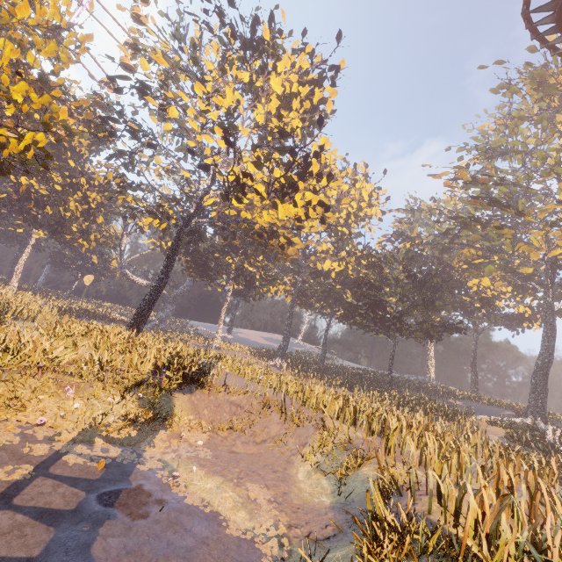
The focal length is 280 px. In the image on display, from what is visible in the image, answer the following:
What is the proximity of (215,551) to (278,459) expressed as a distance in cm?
486

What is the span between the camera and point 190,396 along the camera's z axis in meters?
11.6

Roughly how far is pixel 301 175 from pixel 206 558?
21.6 metres

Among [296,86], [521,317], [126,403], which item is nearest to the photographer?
[126,403]

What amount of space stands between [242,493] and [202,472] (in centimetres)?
134

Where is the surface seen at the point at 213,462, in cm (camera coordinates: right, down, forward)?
(-209, 564, 874)

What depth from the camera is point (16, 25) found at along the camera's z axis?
11.0 m

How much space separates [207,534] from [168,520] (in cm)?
91

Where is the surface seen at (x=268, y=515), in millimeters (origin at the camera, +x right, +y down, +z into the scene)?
(-312, 5754, 6883)

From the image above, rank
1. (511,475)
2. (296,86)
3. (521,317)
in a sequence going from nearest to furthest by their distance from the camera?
(511,475)
(296,86)
(521,317)

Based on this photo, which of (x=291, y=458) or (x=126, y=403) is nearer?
(x=126, y=403)

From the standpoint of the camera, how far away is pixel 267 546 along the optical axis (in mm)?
6141

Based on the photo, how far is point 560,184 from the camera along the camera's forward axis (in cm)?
2486

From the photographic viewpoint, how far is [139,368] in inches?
452

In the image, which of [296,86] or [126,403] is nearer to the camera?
[126,403]

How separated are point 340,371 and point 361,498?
123 ft

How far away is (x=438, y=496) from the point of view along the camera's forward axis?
21.6ft

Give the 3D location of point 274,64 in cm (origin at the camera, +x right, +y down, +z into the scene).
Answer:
(-53, -1730, 2245)

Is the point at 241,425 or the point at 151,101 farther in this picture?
the point at 151,101

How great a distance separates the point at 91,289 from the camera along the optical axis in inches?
2557

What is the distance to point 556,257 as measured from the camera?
97.5 ft

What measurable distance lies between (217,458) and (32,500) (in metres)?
4.70

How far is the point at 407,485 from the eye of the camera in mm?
7457
